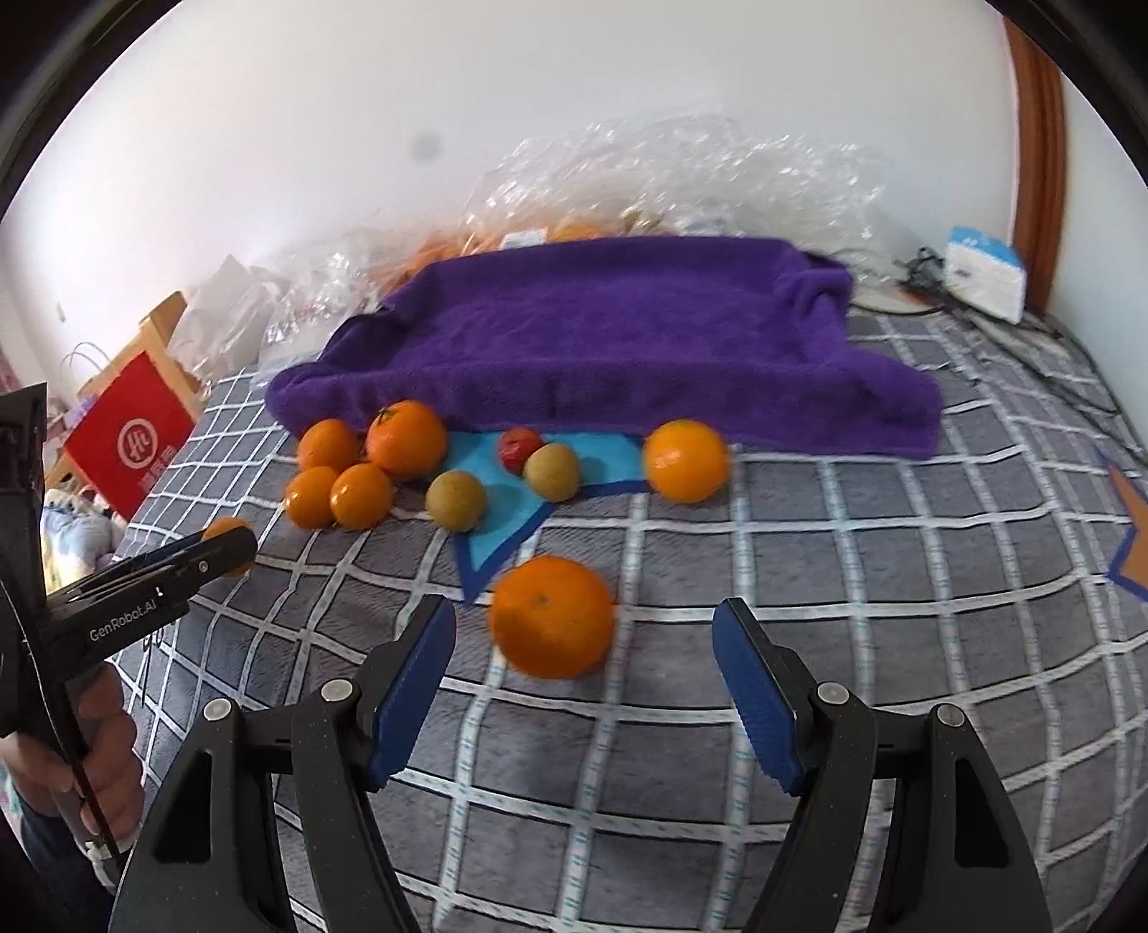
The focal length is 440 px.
Input: With y measured upward from the image's bottom edge, is the y of the small red fruit located at (520, 442) less than the y of the round orange located at (552, 610)?
Output: no
Input: Would an on-camera flash light the small red fruit located at (520, 442) less strongly than the round orange located at (552, 610)?
Output: yes
